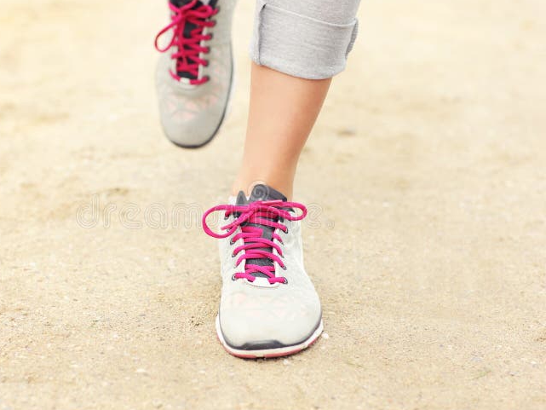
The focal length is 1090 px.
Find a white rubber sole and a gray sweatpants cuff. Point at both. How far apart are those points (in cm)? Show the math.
White rubber sole: pixel (268, 351), depth ≈ 106.9 cm
Gray sweatpants cuff: pixel (300, 43), depth ≈ 110.4 cm
Gap across the image ≈ 31.0 cm
Depth gap = 110.4 - 106.9 = 3.5 cm
Straight-line distance = √(gap across the image² + depth gap²) = √(31.0² + 3.5²) = 31.2 cm
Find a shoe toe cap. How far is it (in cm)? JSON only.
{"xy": [269, 324], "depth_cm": 107.5}
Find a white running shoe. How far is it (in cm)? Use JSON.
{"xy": [264, 277], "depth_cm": 112.2}
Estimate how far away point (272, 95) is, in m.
1.133
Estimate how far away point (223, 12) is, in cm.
136.5
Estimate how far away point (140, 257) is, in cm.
128.4
